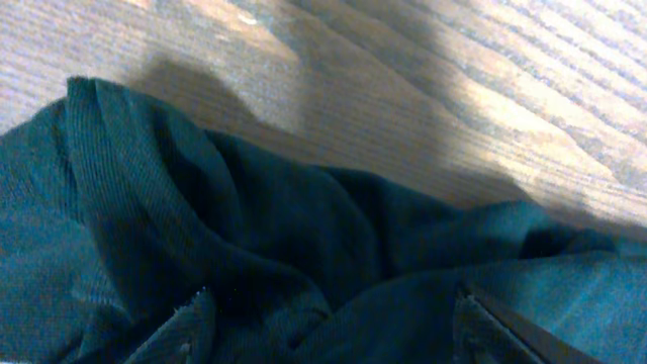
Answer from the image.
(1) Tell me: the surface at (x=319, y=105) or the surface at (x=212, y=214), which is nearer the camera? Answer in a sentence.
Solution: Of the surface at (x=319, y=105) and the surface at (x=212, y=214), nearest the camera position is the surface at (x=212, y=214).
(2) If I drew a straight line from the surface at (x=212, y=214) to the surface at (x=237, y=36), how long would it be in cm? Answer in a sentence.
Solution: The distance of the surface at (x=212, y=214) from the surface at (x=237, y=36) is about 7.2 cm.
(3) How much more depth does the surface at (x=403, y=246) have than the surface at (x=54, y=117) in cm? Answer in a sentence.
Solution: Taking the surface at (x=54, y=117) as the reference, the surface at (x=403, y=246) is farther away by 3.4 cm.
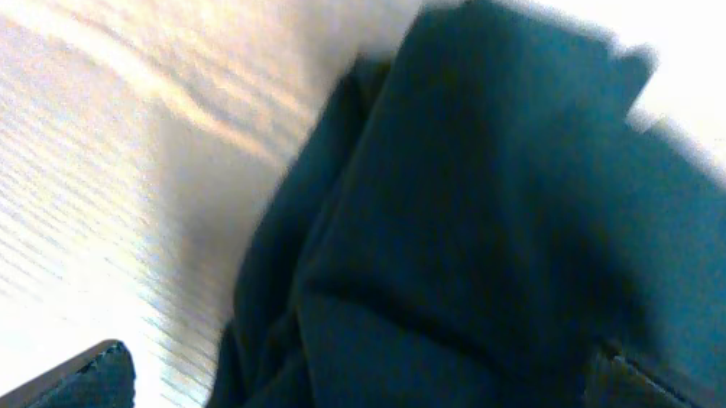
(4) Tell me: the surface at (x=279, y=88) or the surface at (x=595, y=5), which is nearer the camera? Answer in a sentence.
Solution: Of the surface at (x=279, y=88) and the surface at (x=595, y=5), nearest the camera position is the surface at (x=279, y=88).
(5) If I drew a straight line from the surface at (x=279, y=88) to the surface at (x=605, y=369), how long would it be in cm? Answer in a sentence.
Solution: The distance of the surface at (x=279, y=88) from the surface at (x=605, y=369) is about 14.1 cm.
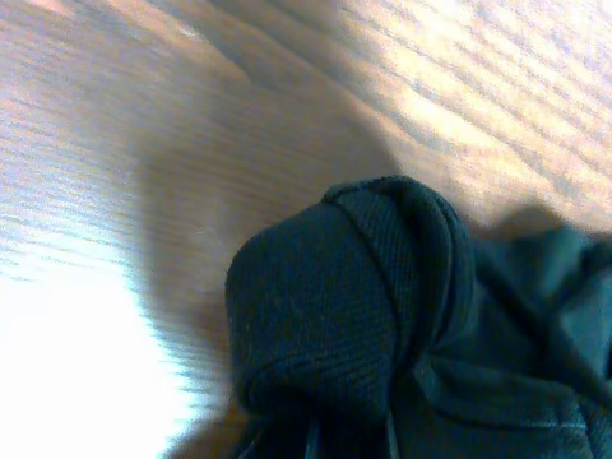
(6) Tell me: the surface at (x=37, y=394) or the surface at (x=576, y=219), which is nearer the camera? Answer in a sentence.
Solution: Of the surface at (x=37, y=394) and the surface at (x=576, y=219), nearest the camera position is the surface at (x=37, y=394).
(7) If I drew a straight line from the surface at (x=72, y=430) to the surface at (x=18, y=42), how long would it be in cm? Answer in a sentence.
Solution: The distance of the surface at (x=72, y=430) from the surface at (x=18, y=42) is about 13.2 cm.
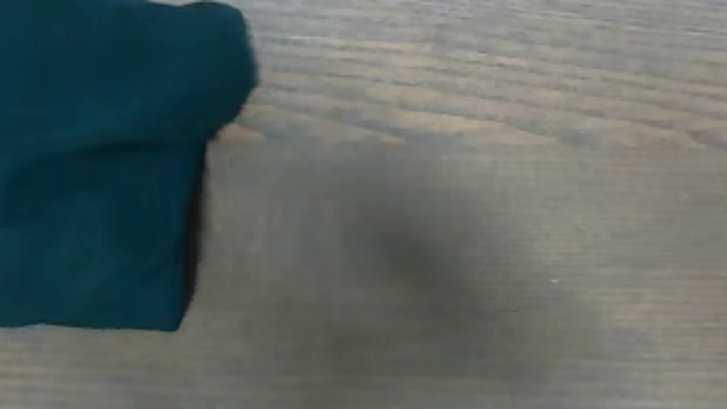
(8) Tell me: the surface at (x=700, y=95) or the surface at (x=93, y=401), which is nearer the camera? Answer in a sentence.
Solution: Of the surface at (x=700, y=95) and the surface at (x=93, y=401), nearest the camera position is the surface at (x=93, y=401).
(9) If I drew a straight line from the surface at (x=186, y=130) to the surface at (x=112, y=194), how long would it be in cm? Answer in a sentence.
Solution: The distance of the surface at (x=186, y=130) from the surface at (x=112, y=194) is about 4.8 cm.
